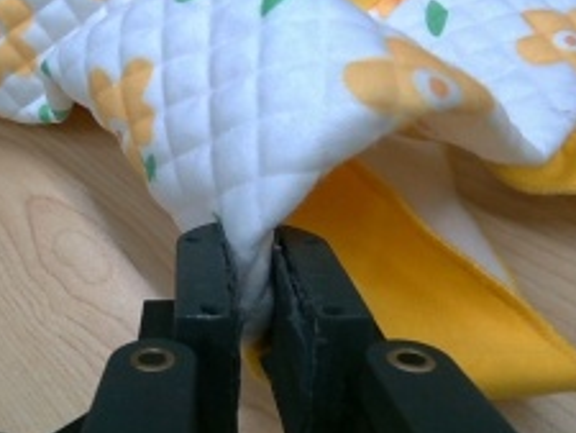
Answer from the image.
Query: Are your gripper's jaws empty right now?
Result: No, they are pinching a piece of fabric.
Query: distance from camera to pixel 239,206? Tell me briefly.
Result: 0.095 metres from the camera.
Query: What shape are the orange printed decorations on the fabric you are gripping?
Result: They are shaped like flowers with rounded petals.
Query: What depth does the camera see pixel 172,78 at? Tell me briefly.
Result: The camera is 0.105 metres from pixel 172,78.
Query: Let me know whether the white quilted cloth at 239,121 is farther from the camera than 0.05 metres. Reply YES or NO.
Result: YES
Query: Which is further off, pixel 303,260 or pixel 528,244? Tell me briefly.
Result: It would be pixel 528,244.
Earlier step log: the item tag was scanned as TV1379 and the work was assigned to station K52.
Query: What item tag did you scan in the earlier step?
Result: The tag was TV1379.
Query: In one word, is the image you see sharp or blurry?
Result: Blurry
